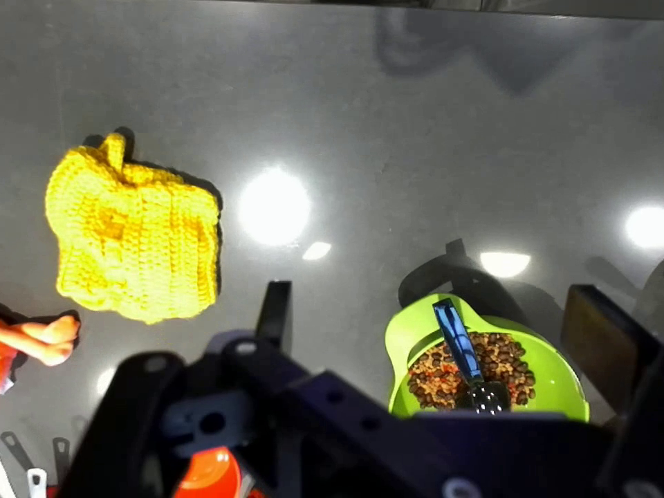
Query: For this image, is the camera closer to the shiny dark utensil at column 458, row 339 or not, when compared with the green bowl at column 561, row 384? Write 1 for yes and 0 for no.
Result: 1
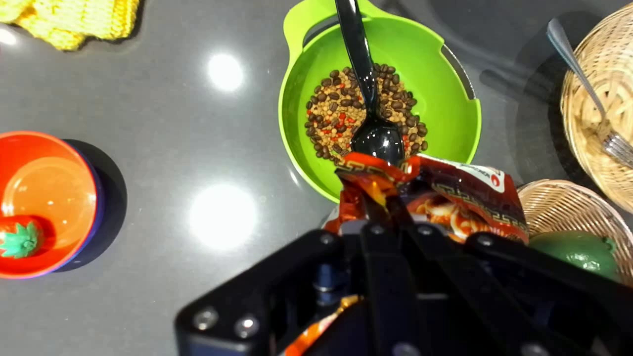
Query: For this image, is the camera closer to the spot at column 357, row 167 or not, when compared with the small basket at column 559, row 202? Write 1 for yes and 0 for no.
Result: 1
